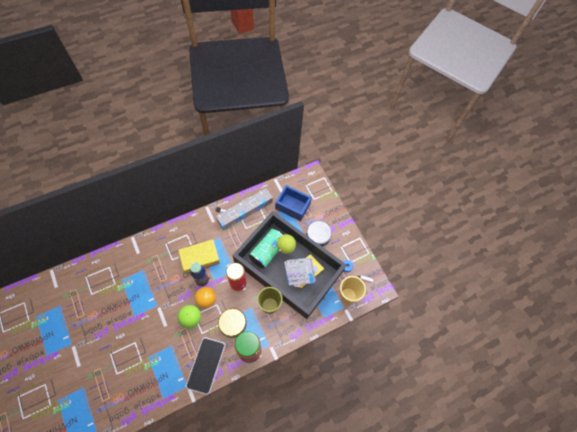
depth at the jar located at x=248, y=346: 1.16m
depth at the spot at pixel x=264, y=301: 1.37m
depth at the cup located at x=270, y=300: 1.37m
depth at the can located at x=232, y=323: 1.30m
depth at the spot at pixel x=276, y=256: 1.43m
